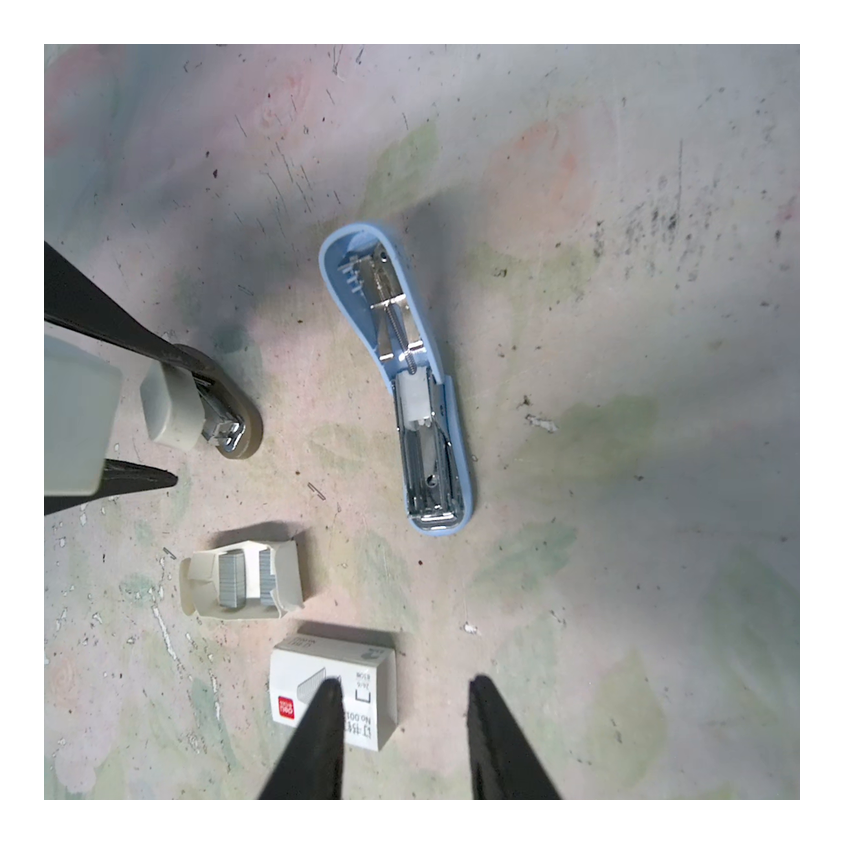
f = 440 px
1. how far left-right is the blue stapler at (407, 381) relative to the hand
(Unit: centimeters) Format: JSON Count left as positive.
{"left_cm": -0.5}
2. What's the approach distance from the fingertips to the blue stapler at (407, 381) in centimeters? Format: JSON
{"value_cm": 10.1}
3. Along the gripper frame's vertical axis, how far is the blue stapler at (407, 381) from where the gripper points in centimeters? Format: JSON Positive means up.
{"up_cm": 3.3}
